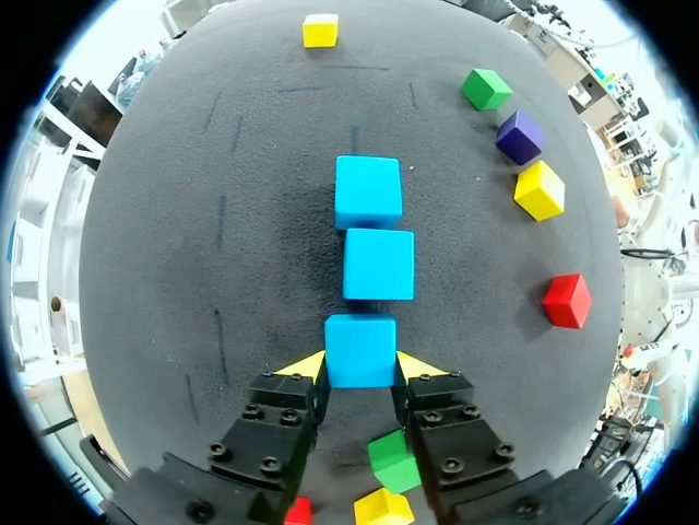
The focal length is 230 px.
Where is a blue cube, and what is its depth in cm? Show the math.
Location: (367, 181)
Edge pixels: (335, 192), (401, 192)
Apparent size = 401 − 335 = 66 px
Actual size ≈ 2.9 cm
Depth = focal length × actual size / apparent size = 230 × 2.9 / 66 = 10.1 cm
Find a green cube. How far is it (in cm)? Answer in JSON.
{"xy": [484, 88], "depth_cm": 12.4}
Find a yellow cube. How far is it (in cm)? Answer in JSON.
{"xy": [540, 191], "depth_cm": 11.5}
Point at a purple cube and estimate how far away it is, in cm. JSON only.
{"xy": [520, 136], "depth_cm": 11.9}
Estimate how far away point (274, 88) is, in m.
0.131
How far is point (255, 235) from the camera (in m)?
0.119
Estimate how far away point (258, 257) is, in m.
0.118
